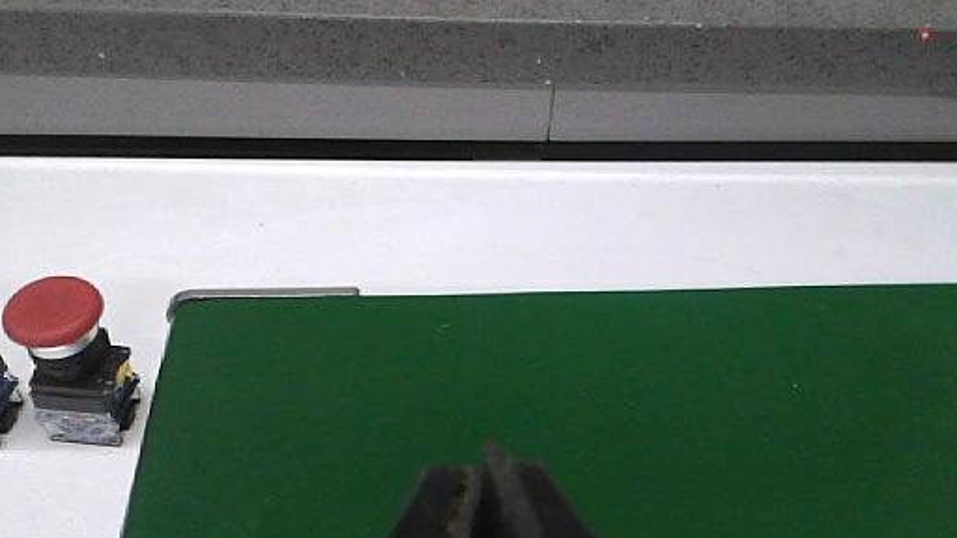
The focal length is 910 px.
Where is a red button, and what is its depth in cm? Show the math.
Position in the image: (49, 312)
Edge pixels: (4, 311), (101, 311)
Span in pixels = 101 − 4 = 97 px
Physical span ≈ 3.8 cm
Distance = focal length × physical span / span in pixels = 910 × 3.8 / 97 = 35.6 cm
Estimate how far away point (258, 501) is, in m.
0.322
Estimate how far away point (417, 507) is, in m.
0.104
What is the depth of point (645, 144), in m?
0.582
